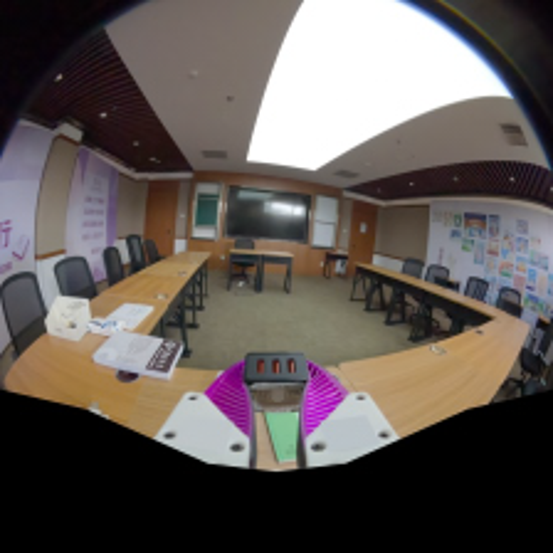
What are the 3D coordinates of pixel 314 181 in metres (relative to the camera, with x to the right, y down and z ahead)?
(1.051, -2.607, 5.535)

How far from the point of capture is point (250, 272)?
535.1 cm

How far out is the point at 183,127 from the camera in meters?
2.360

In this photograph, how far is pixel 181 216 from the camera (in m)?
5.210

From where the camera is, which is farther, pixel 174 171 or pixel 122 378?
pixel 174 171

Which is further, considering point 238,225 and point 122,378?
point 238,225

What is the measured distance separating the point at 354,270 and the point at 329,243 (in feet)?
4.276

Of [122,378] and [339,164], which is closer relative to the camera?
[122,378]

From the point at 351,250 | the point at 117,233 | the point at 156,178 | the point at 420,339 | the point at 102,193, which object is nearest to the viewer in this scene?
the point at 420,339

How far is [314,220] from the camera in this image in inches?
233.12

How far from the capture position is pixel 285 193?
18.289 ft

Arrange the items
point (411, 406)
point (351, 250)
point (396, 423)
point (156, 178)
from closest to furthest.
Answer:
point (396, 423)
point (411, 406)
point (156, 178)
point (351, 250)

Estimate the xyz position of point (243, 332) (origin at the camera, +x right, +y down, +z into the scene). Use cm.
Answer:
(-38.4, 64.4, 239.7)

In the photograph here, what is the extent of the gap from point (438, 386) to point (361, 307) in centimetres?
339.5

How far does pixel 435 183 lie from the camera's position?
3339 millimetres

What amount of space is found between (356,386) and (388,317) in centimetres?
286.6

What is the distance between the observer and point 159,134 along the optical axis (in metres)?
2.486

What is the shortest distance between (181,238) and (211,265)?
110.7 cm

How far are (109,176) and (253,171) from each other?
352.4 cm

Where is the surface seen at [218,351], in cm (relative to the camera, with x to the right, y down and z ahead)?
(-55.8, 72.9, 193.2)

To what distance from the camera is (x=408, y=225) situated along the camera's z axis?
17.194 ft

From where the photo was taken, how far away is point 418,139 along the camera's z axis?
195.9 centimetres

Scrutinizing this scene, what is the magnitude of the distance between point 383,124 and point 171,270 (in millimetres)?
2895
